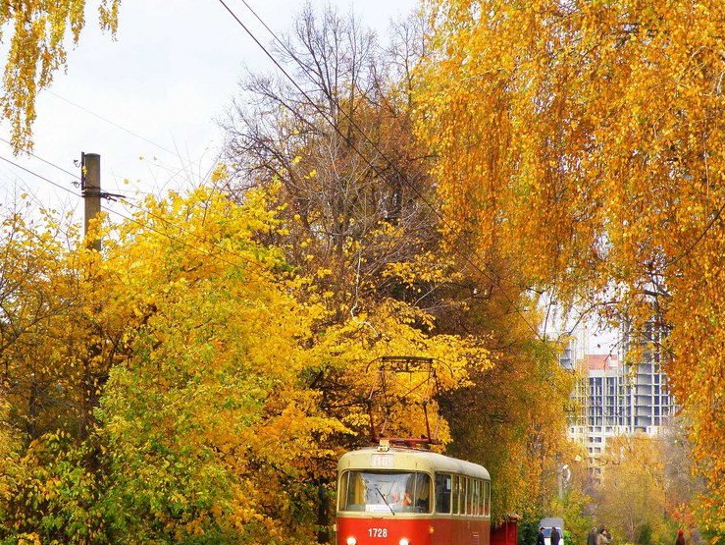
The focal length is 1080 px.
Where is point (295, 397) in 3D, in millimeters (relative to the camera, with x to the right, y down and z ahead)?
(-1322, 2470, 21434)

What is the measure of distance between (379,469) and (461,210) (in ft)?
25.3

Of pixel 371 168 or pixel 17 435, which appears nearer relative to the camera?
pixel 17 435

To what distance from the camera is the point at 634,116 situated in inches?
453

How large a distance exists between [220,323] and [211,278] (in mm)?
1410

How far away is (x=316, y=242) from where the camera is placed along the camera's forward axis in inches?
1227

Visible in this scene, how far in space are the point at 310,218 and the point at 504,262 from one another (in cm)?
607

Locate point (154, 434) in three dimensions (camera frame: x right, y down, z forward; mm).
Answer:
(-3224, 2511, 16807)

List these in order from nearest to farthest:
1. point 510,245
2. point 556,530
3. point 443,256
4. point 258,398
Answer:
point 510,245 < point 258,398 < point 443,256 < point 556,530

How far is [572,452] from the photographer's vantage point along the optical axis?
46.8 m

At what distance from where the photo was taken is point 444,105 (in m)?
14.5

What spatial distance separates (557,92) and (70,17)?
9.10 m

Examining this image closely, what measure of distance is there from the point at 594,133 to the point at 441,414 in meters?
18.5

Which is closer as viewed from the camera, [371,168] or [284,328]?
[284,328]

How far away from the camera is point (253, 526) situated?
809 inches

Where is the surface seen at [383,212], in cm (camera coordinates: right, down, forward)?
(59, -170, 3079)

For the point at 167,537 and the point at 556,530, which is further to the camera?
the point at 556,530

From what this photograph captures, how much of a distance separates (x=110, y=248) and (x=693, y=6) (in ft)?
36.5

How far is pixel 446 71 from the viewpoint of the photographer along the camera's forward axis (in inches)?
586

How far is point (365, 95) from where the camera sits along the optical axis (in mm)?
36029

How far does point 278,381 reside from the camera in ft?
62.3

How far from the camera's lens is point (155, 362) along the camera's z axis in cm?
1745

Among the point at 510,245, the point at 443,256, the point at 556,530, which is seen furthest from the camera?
the point at 556,530
